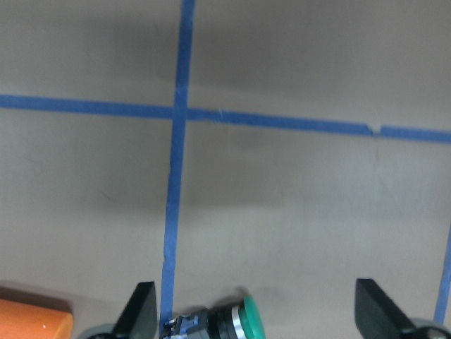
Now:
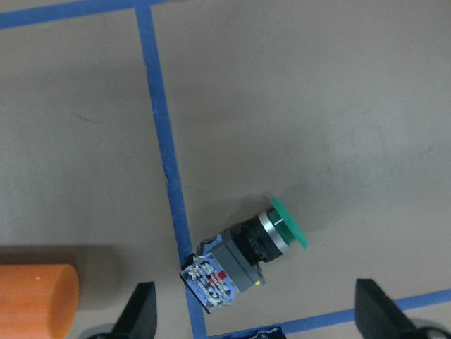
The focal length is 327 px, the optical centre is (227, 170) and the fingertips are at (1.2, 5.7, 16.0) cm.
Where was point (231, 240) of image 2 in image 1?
[205, 328]
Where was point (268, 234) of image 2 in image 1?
[234, 329]
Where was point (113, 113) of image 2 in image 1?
[133, 198]
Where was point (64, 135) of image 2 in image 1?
[88, 207]
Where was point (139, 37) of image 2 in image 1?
[171, 143]
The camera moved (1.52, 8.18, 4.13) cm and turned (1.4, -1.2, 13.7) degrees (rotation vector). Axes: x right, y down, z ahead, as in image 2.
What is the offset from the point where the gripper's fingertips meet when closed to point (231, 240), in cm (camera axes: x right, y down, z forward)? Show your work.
Match in image 1: (205, 328)
Lens distortion: small
With the camera's turn undone = (205, 328) rotated by (-1.4, 1.2, -13.7) degrees = (251, 338)
Parallax in y = 338 - 240 = 98 px
Pixels from centre = 338 - 170 = 168 px
Depth = (focal length * move down - pixels from centre * move ahead) / parallax = (327 * 8.18 - 168 * 4.13) / 98 = (2674.86 - 693.84) / 98 = 1981.02 / 98 = 20.2 cm
Right of the camera = (x - centre x) * depth / focal length = (231 - 227) * 20.2 / 327 = 0.2 cm
Down from the camera = (y - centre y) * depth / focal length = (240 - 170) * 20.2 / 327 = 4.3 cm
Offset = (right, down, depth) - fingertips = (0.2, 4.3, 20.2) - (1.2, 5.7, 16.0) = (-1.0, -1.4, 4.2) cm
Between the fingers? no
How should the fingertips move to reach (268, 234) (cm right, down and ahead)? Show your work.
Match in image 1: (234, 329)
Lens distortion: small
With the camera's turn undone = (234, 329) rotated by (-1.4, 1.2, -13.7) degrees = (280, 332)
Parallax in y = 332 - 234 = 98 px
Pixels from centre = 332 - 170 = 162 px
Depth = (focal length * move down - pixels from centre * move ahead) / parallax = (327 * 8.18 - 162 * 4.13) / 98 = (2674.86 - 669.06) / 98 = 2005.8 / 98 = 20.5 cm
Right of the camera = (x - centre x) * depth / focal length = (268 - 227) * 20.5 / 327 = 2.6 cm
Down from the camera = (y - centre y) * depth / focal length = (234 - 170) * 20.5 / 327 = 4.0 cm
Offset = (right, down, depth) - fingertips = (2.6, 4.0, 20.5) - (1.2, 5.7, 16.0) = (1.4, -1.7, 4.5) cm
Between the fingers? no
